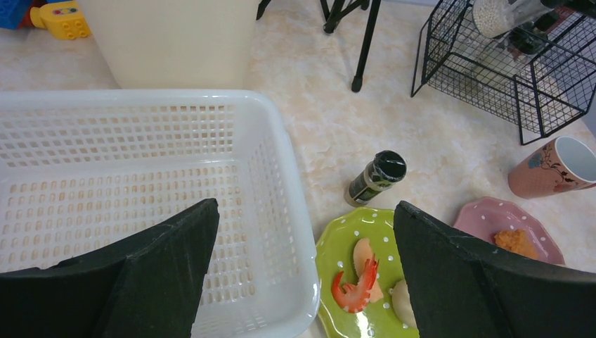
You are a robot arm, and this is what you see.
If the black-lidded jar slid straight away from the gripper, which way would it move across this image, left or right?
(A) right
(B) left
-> (A)
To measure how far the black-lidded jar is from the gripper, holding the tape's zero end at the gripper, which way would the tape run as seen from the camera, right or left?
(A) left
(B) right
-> (B)
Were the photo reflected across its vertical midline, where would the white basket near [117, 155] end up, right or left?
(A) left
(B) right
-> (B)
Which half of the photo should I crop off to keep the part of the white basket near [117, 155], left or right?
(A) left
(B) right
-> (B)
